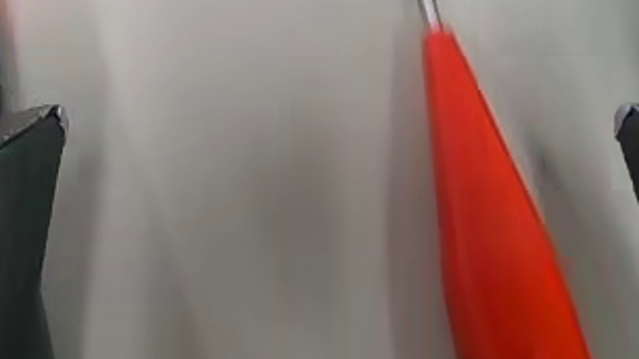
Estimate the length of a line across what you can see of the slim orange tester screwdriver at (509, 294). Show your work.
Physical size ~ 1.7 cm
Endpoints: (447, 314), (563, 278)
Size in the image = sqrt((563 - 447)**2 + (314 - 278)**2) = 121 px
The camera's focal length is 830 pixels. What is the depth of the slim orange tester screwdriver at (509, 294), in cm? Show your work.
Distance from the camera = focal length * physical size / size in the image = 830 * 1.7 / 121 = 11.7 cm
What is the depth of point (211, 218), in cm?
12.5
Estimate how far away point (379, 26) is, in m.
0.145
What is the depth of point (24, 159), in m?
0.089
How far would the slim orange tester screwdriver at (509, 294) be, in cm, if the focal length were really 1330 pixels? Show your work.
Distance from the camera = focal length * physical size / size in the image = 1330 * 1.7 / 121 = 18.7 cm
